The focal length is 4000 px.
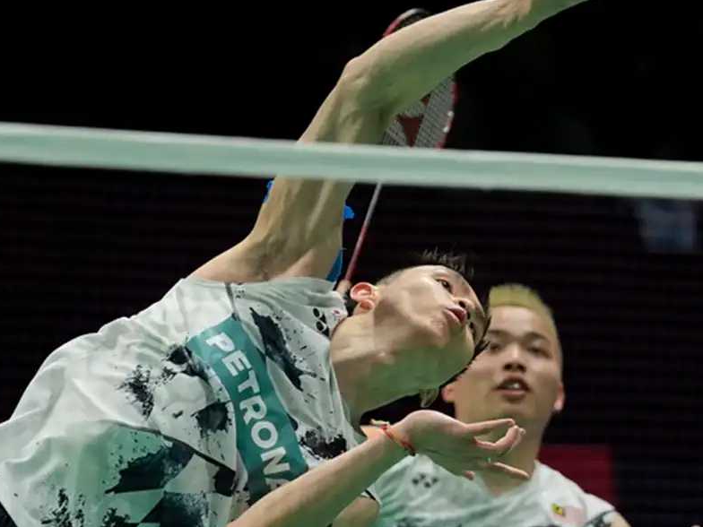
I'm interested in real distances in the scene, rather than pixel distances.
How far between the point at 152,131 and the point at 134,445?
25.7ft

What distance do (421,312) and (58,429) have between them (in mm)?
1022

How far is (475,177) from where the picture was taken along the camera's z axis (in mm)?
8528

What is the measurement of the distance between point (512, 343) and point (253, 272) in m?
2.42

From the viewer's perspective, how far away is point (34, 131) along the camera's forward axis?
8412 millimetres

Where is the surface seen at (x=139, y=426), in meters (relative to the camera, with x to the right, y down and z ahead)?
(-0.43, 0.33, 8.06)

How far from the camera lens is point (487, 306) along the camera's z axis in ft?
33.7

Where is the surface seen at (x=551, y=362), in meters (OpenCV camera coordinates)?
(0.55, 0.27, 10.99)

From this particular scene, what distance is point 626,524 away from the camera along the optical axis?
1112 centimetres

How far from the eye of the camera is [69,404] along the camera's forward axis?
8.10 m

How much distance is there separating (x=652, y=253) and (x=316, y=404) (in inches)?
174

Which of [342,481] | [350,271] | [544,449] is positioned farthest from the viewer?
[544,449]

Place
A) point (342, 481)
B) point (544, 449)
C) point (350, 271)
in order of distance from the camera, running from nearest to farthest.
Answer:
point (342, 481) → point (350, 271) → point (544, 449)

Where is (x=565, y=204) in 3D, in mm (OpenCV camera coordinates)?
(687, -189, 12859)

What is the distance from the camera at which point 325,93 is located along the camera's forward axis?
16.0 meters

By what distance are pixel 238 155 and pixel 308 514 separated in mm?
803

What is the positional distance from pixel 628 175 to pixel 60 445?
143 cm

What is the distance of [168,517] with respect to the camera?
8.18 m

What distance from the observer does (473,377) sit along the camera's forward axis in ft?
36.1

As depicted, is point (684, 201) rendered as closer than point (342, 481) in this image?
No

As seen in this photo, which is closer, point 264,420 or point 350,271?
point 264,420

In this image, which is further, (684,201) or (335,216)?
(684,201)

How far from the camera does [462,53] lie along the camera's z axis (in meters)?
8.60
